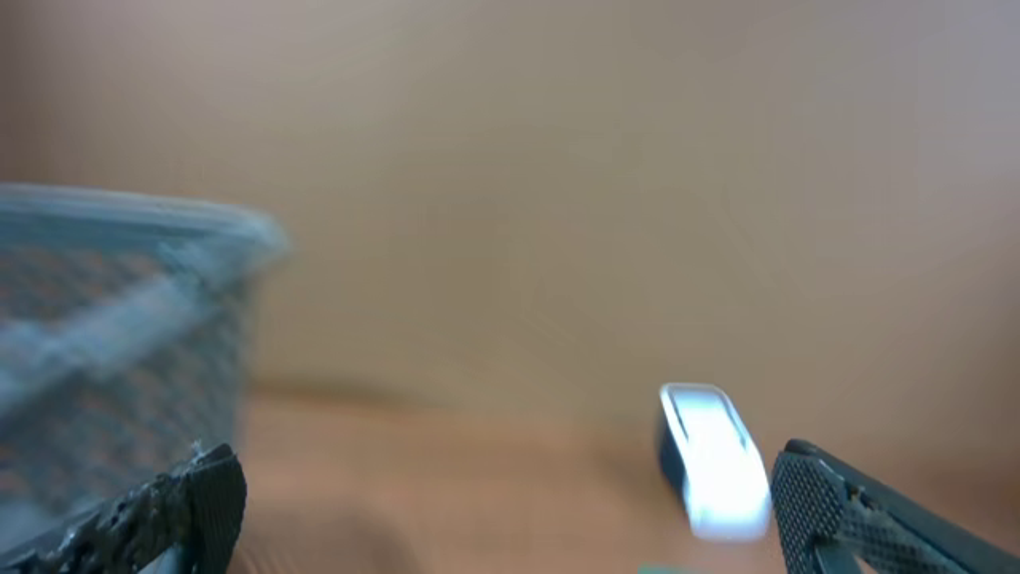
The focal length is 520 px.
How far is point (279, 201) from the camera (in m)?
0.609
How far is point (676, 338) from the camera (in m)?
0.676
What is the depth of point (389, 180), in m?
0.604
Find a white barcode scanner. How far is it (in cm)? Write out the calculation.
Position in the image: (710, 459)
Opposite edges: (670, 483), (750, 441)
Apparent span = √((750 − 670)² + (483 − 441)²) = 90 px
True span ≈ 9.8 cm
Depth = focal length × true span ÷ apparent span = 520 × 9.8 ÷ 90 = 56.6 cm
